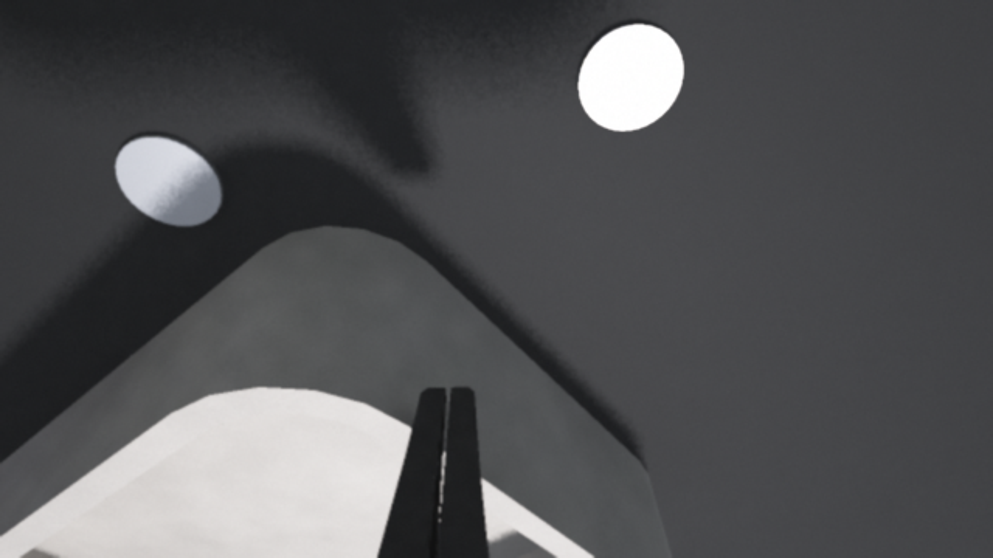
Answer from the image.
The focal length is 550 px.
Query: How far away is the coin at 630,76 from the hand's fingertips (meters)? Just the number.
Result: 0.086
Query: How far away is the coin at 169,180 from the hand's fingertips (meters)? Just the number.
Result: 0.094
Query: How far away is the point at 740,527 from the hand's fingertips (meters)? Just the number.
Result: 0.216
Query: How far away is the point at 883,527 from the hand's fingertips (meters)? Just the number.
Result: 0.268
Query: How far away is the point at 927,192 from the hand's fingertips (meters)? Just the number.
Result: 0.147
